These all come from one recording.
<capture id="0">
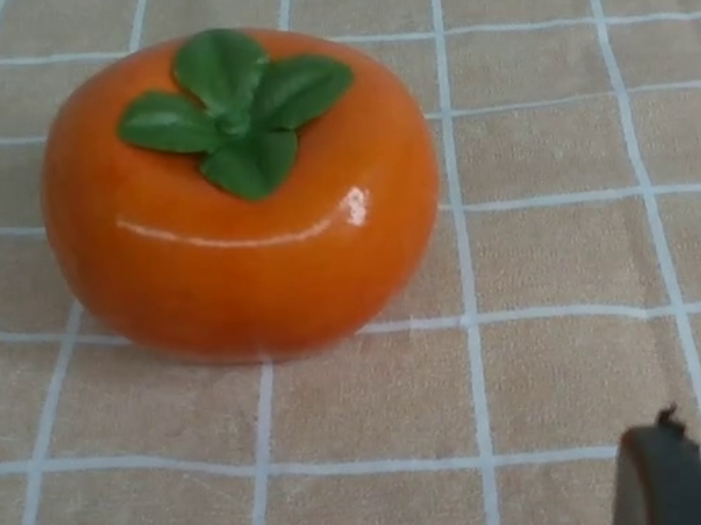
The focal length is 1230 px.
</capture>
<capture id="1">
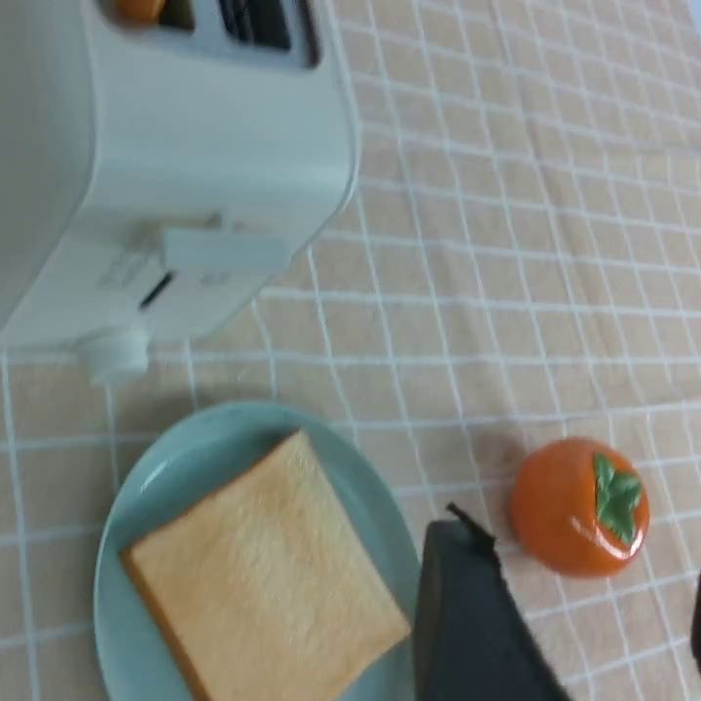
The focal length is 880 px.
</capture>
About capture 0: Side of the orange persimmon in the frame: left.
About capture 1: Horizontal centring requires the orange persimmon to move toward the left.
